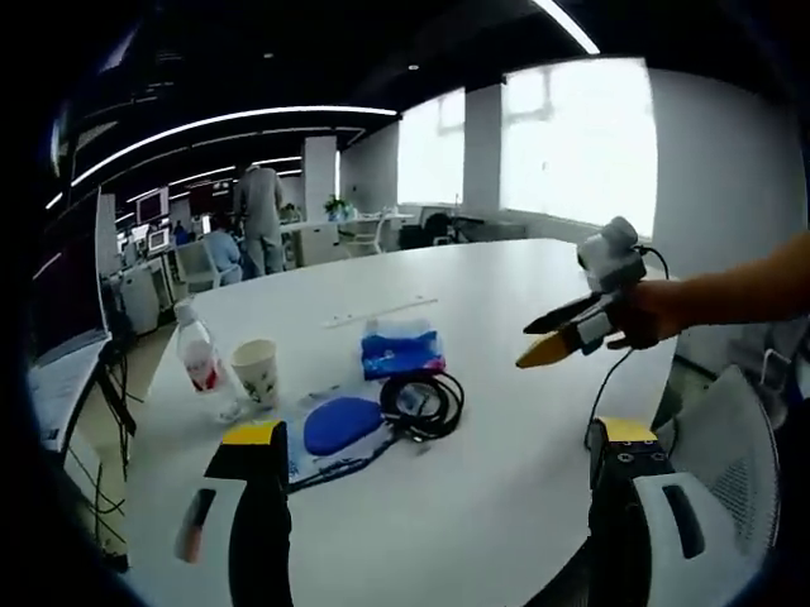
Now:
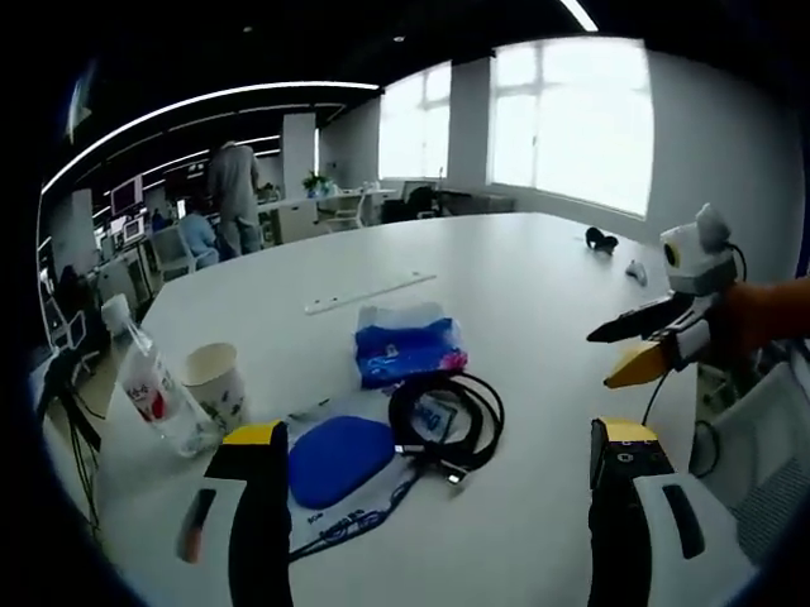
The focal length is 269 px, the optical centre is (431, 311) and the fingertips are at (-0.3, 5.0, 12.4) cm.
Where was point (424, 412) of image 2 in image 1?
[406, 396]
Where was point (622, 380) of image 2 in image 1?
[530, 361]
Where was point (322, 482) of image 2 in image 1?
[326, 439]
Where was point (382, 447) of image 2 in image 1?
[373, 417]
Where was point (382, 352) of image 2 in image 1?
[382, 354]
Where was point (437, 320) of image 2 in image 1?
[425, 333]
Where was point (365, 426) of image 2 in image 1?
[362, 404]
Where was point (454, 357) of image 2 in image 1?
[436, 361]
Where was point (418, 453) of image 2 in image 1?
[398, 421]
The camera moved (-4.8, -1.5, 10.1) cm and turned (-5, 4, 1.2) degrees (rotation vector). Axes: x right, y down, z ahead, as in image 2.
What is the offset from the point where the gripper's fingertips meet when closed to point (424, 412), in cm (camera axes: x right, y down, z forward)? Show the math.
Match in image 1: (406, 396)
Lens distortion: small
With the camera's turn undone = (406, 396) rotated by (5, -4, -1.2) degrees = (389, 372)
Shift in y = 372 − 412 = -40 px
Pixels from centre = 372 − 311 = 61 px
Depth = (focal length × move down − pixels from centre × move ahead) / shift = (269 × (-1.5) − 61 × 10.1) / (-40) = (-403.5 − 616.1) / (-40) = -1019.6 / (-40) = 25.5 cm
Right of the camera ≈ -0.7 cm
Down from the camera ≈ 10.0 cm
From the fingertips = (right, down, depth) − fingertips = (-0.7, 10.0, 25.5) − (-0.3, 5.0, 12.4) = (-0.4, 5.0, 13.1) cm
Would the fingertips close on that exact spot? no
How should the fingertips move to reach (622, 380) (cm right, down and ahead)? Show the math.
Match in image 1: (530, 361)
Lens distortion: too large to triangulate
Depth ≈ 14.4 cm
Right of the camera ≈ 12.9 cm
Down from the camera ≈ 4.6 cm
From the fingertips = (right, down, depth) − fingertips = (12.9, 4.6, 14.4) − (-0.3, 5.0, 12.4) = (13.2, -0.4, 2.0) cm
Would the fingertips close on that exact spot? no
